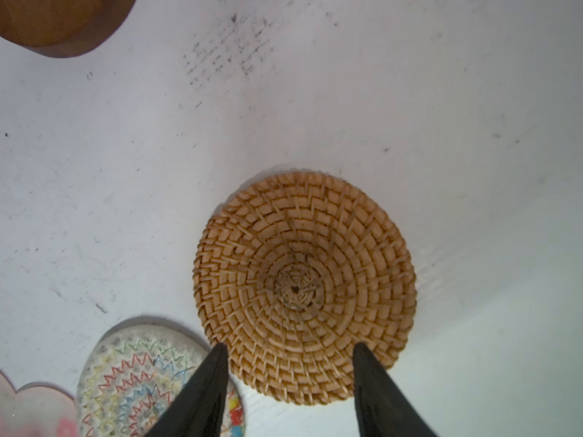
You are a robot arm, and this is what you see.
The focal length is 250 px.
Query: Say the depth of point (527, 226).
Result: Looks like 104 mm.
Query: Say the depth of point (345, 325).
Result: Looks like 118 mm.
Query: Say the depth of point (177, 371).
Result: Looks like 136 mm.
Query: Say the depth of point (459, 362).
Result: Looks like 114 mm.
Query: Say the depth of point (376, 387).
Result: Looks like 72 mm.
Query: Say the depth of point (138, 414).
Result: Looks like 144 mm.
